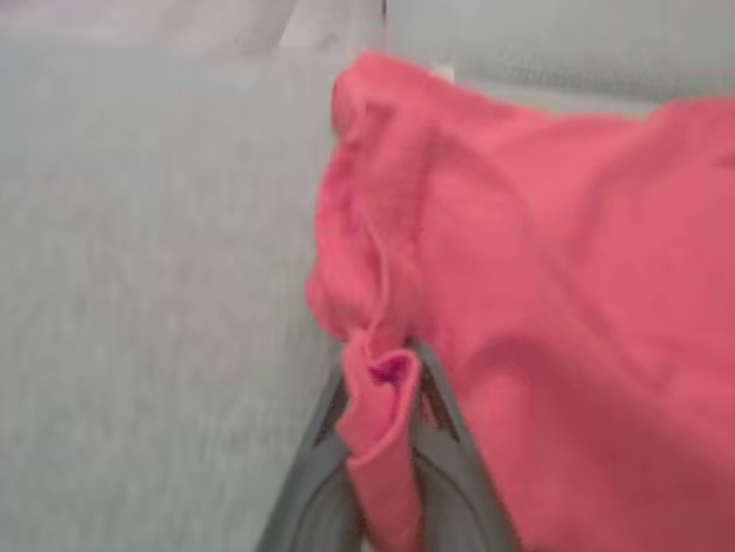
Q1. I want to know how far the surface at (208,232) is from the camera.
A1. 18.0 centimetres

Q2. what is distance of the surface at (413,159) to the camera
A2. 18.4 centimetres

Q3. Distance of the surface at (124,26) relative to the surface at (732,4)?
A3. 125.7 centimetres

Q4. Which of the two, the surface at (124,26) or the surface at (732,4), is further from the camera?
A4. The surface at (124,26)

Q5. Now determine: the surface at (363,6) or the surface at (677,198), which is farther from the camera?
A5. The surface at (363,6)

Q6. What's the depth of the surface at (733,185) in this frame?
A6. 23.2 centimetres

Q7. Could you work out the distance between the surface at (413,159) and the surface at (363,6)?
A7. 169.0 centimetres

